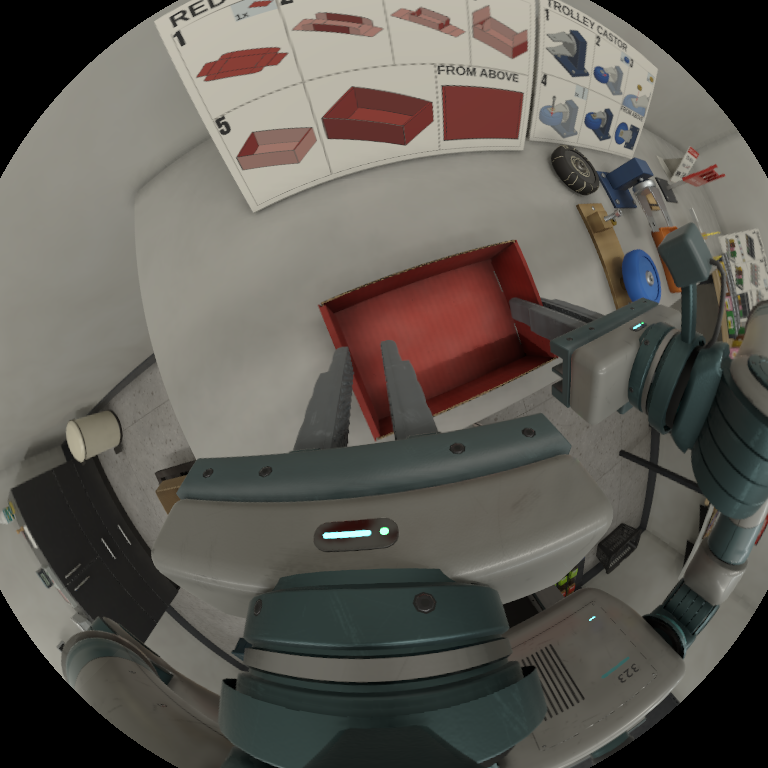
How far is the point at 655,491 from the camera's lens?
131.6cm

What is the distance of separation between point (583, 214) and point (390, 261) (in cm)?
34.5

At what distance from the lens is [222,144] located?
0.514ft

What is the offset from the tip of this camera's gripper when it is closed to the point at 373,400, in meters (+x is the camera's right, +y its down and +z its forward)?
(0.002, 0.039, 0.088)

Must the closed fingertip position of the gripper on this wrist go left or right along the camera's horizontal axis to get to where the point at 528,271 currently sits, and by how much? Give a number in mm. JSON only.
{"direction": "right", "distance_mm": 163}

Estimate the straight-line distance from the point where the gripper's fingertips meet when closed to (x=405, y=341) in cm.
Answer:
9.4

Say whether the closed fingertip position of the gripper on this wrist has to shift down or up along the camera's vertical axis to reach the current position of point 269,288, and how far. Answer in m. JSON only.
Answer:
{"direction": "up", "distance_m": 0.091}

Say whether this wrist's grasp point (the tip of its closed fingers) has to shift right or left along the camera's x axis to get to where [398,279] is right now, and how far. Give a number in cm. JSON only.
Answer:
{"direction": "right", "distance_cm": 2.8}

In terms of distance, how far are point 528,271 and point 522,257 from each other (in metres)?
0.016

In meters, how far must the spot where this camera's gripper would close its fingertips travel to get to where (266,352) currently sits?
0.145

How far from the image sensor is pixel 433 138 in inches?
9.14

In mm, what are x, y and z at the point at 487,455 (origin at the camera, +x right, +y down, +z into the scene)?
(29, 20, 68)

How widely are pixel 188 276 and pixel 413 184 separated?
0.319 metres

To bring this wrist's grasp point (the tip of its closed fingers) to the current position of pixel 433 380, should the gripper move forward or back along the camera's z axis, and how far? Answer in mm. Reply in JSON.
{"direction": "forward", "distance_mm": 90}

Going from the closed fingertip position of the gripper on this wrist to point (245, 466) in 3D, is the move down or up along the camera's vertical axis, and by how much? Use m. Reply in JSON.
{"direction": "down", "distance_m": 0.048}

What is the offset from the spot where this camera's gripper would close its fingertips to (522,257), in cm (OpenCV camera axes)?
(15.7, -11.0, 1.7)

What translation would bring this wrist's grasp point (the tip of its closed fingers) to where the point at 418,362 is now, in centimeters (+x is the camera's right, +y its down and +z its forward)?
(5.2, -0.3, 8.6)

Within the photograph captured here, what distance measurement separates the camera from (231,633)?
134.6 centimetres
